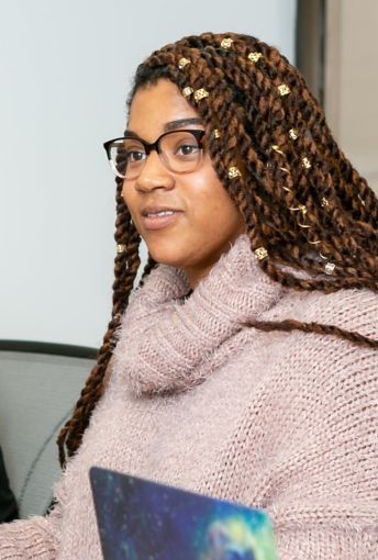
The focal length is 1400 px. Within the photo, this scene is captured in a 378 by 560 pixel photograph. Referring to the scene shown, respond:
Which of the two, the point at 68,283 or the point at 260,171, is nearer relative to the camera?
the point at 260,171

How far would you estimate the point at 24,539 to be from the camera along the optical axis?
1.85m

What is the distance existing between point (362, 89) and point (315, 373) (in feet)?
5.83

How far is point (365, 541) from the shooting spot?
135cm

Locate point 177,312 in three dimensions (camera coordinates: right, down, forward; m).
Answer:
(-0.01, 0.04, 1.68)

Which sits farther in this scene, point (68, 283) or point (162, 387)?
point (68, 283)

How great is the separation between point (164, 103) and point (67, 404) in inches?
27.8

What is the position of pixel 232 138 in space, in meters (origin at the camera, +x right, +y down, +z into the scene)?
(0.05, -0.17, 1.66)

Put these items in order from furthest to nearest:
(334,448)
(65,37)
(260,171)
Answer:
(65,37) > (260,171) > (334,448)

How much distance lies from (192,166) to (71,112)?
1.32 m

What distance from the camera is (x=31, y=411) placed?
2356 mm

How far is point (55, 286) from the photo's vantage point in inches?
117

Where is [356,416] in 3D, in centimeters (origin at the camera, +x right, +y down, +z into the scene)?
(17, 14, 141)

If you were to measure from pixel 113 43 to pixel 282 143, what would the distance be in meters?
1.44

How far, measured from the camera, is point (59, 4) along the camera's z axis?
296cm

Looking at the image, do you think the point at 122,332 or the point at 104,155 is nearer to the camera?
the point at 122,332

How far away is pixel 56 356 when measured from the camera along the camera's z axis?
2364mm

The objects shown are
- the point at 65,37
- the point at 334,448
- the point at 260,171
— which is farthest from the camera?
the point at 65,37

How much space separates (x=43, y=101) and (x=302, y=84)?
131cm

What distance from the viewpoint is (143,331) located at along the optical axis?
1.74 metres

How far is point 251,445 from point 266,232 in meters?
0.28

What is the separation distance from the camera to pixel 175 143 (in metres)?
1.72

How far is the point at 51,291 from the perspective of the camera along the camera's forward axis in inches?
117
